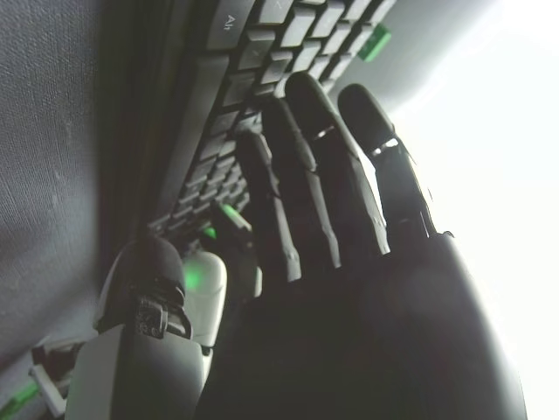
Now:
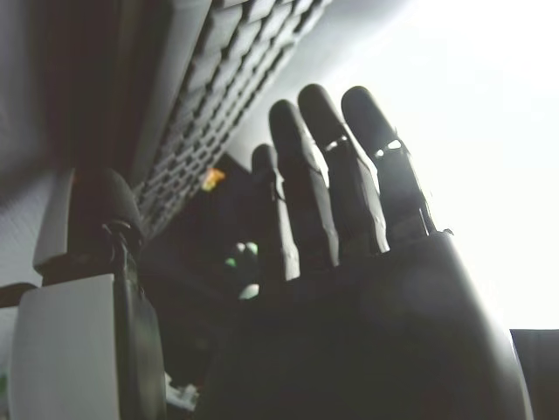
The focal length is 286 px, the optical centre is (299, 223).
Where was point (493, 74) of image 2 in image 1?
[508, 149]
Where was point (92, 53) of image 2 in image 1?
[138, 98]
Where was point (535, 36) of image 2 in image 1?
[546, 115]
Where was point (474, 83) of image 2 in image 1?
[491, 157]
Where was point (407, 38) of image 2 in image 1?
[422, 118]
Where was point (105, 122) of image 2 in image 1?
[142, 152]
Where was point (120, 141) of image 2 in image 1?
[152, 170]
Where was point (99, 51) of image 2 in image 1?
[143, 96]
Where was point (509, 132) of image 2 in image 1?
[533, 204]
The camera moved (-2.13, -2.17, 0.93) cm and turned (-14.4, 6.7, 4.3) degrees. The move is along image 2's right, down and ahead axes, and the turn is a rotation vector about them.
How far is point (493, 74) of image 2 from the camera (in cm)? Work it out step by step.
In image 1: (508, 149)
Lens distortion: small
Without the rotation = (508, 149) rotated by (14.4, -6.7, -4.3) degrees = (470, 59)
Shift in x = 470 − 493 = -23 px
Pixels from centre = 470 − 299 = 171 px
Depth = (focal length × move right − pixels from centre × move ahead) ÷ shift = (286 × (-2.13) − 171 × 0.93) ÷ (-23) = (-609.18 − 159.03) ÷ (-23) = -768.21 ÷ (-23) = 33.4 cm
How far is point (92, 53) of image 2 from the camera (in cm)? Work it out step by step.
In image 1: (138, 98)
Lens distortion: small
Without the rotation = (138, 98) rotated by (14.4, -6.7, -4.3) degrees = (43, 1)
Shift in y = 1 − 53 = -52 px
Pixels from centre = 1 − 223 = -222 px
Depth = (focal length × move down − pixels from centre × move ahead) ÷ shift = (286 × (-2.17) − (-222) × 0.93) ÷ (-52) = (-620.62 − (-206.46)) ÷ (-52) = -414.16 ÷ (-52) = 8.0 cm
